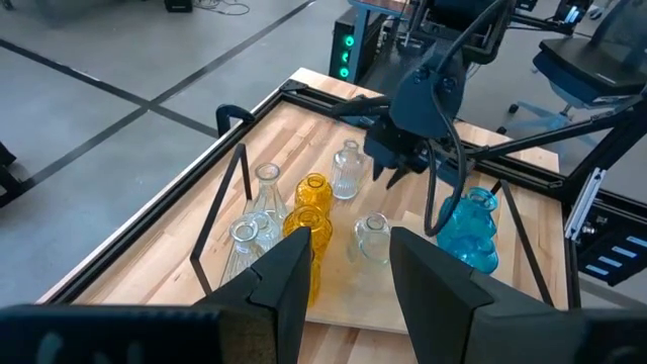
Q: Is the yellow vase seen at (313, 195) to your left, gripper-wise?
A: Yes.
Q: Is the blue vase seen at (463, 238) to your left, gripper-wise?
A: No.
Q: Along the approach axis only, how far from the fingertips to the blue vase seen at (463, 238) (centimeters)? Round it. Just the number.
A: 34
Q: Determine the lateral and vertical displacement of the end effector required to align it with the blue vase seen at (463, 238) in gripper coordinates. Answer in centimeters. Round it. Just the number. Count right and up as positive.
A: 20, -19
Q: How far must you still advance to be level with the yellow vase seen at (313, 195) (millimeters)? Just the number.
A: 376
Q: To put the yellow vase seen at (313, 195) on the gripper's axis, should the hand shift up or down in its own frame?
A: down
